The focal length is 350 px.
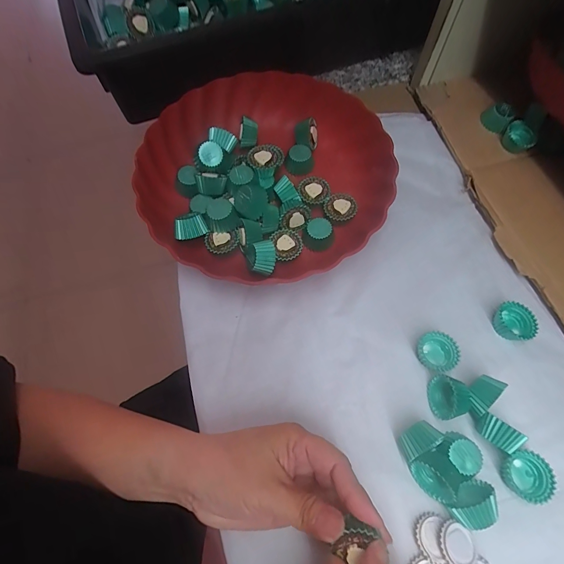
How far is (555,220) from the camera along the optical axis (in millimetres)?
349

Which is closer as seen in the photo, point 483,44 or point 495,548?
point 495,548

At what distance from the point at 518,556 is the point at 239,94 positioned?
1.565ft

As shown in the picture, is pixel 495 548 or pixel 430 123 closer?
pixel 495 548

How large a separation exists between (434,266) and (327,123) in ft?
0.64

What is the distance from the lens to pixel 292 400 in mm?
286

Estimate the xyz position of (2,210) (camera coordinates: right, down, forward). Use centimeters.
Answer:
(-30.4, -7.7, 37.7)

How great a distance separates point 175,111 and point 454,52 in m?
0.32

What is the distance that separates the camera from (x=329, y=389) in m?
0.29

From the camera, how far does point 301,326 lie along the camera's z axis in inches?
12.10

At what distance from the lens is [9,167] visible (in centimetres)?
31.1

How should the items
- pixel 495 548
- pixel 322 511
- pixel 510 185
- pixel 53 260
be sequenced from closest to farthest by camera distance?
pixel 322 511
pixel 495 548
pixel 510 185
pixel 53 260

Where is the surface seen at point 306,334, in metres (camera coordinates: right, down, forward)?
(0.022, 0.046, 0.305)

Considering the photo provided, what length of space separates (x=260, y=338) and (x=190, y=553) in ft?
0.53

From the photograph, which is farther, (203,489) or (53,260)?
(53,260)

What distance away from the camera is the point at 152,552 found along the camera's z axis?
0.24 metres

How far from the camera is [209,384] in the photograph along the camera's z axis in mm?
296

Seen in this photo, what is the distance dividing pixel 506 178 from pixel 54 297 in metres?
0.62

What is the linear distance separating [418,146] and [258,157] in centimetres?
18.2

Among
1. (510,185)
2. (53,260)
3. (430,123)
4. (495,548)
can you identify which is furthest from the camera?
(53,260)

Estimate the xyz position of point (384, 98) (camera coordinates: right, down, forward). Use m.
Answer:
(0.129, -0.230, 0.436)

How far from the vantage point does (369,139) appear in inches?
14.04

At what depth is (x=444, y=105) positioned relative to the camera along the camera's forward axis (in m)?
0.40
